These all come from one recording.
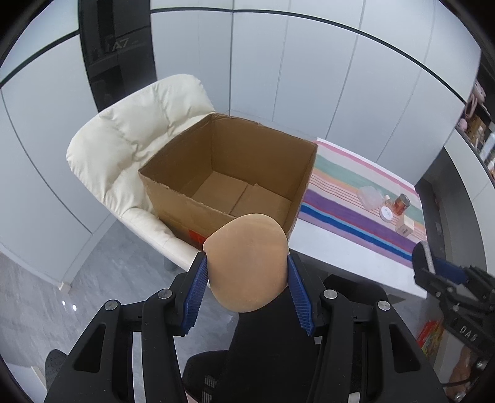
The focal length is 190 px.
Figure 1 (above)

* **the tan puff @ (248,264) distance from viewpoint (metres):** 0.11
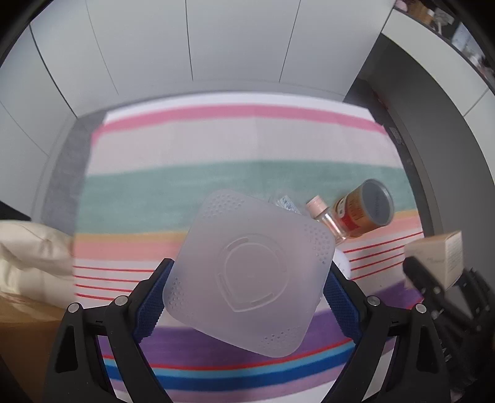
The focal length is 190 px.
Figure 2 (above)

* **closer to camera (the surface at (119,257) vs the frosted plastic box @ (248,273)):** frosted plastic box @ (248,273)
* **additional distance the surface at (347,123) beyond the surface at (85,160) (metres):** 0.07
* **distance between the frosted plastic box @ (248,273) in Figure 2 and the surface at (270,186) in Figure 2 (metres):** 0.16
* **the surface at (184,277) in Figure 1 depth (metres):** 0.09
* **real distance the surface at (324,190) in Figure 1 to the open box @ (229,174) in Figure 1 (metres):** 0.31
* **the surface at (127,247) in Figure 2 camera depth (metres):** 0.19
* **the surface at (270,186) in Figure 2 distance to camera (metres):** 0.23
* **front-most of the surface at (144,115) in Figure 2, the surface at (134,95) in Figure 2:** surface at (144,115) in Figure 2
